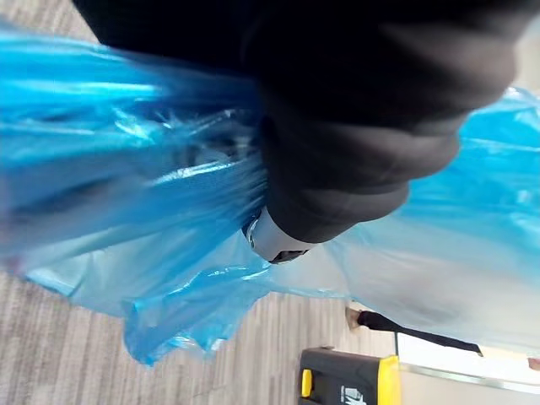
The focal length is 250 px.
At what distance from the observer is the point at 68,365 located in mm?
570

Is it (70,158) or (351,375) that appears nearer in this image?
(70,158)

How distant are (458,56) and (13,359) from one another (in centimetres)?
77.4

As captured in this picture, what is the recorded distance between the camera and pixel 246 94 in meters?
0.085

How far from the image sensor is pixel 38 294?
0.542m

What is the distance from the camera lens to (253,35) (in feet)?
0.174

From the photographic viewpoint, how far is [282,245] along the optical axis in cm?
11.1

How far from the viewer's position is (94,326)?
616mm

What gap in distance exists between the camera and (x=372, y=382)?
3.959ft

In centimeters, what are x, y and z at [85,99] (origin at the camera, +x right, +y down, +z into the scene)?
(-5.6, -3.2, 7.5)

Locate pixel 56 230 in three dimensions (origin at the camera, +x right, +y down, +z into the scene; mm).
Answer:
(-94, 9, 110)

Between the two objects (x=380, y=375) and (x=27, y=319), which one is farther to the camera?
(x=380, y=375)

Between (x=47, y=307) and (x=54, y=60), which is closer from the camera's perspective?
(x=54, y=60)

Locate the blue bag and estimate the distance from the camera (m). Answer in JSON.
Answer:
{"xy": [126, 193], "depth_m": 0.103}

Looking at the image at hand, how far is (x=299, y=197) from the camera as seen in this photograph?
0.082m

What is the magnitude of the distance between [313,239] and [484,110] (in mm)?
105

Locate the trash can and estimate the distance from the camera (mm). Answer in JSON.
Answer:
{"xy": [346, 380], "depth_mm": 1285}

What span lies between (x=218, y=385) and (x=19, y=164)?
3.268 feet

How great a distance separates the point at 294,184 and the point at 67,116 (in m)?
0.072
